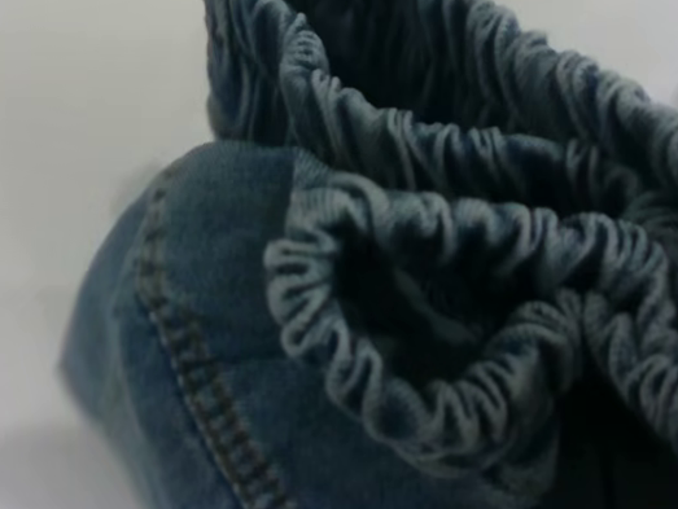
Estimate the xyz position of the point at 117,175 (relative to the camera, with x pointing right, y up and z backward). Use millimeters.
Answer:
(-93, 33, -336)

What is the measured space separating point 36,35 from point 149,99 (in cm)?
5.7

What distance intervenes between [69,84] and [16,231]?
73mm

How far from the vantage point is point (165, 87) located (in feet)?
1.176

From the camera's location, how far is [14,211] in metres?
0.320

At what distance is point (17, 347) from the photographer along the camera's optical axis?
0.986ft

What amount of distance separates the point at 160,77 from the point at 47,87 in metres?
0.048

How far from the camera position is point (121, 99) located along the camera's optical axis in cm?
35.1

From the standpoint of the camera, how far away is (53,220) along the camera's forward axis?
12.68 inches

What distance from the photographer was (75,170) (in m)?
0.333

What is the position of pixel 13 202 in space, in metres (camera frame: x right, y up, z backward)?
(-0.130, 0.021, -0.321)

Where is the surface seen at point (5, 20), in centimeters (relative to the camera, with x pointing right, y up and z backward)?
(-14.7, 10.3, -35.5)

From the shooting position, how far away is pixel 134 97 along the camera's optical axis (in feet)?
1.157

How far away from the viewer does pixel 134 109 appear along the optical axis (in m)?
0.351

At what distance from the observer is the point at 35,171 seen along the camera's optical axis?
32.8 centimetres

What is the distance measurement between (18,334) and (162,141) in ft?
0.334
